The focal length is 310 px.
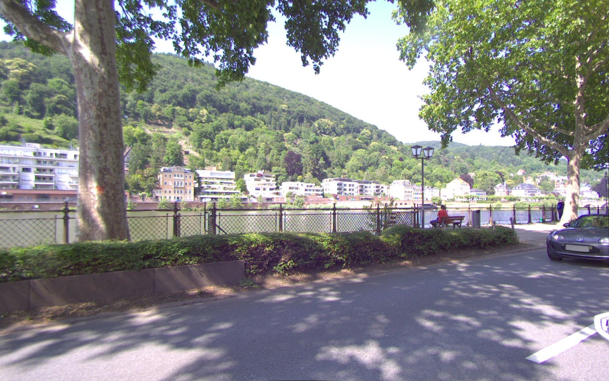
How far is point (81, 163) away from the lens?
229 inches

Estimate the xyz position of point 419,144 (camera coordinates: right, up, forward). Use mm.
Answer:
(4954, 2023, 13706)

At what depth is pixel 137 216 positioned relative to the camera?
333 inches

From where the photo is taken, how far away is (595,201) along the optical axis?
3044 cm

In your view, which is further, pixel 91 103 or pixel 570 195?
pixel 570 195

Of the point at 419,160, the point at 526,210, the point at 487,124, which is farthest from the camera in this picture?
the point at 487,124

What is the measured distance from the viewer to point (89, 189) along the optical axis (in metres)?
5.87

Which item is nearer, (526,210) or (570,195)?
(570,195)

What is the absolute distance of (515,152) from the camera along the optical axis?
3123 cm

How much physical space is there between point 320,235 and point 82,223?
4544 millimetres

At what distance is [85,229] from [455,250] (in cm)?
903

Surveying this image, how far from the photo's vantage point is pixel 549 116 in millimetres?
26845

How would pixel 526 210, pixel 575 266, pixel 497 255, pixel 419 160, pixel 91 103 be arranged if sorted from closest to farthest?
1. pixel 91 103
2. pixel 575 266
3. pixel 497 255
4. pixel 419 160
5. pixel 526 210

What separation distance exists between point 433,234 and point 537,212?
21.1 metres

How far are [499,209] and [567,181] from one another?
4326mm

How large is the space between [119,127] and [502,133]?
34.9 metres

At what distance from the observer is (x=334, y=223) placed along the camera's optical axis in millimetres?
11847

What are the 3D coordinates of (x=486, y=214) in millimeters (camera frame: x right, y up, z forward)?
(12122, -1382, 21122)

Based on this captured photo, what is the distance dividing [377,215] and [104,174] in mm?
11903

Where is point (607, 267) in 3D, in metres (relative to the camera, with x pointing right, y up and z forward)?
(6.76, -1.61, 7.02)

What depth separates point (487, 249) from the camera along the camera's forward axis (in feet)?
31.2

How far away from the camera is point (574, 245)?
8.14 m

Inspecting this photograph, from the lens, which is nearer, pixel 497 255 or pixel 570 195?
pixel 497 255
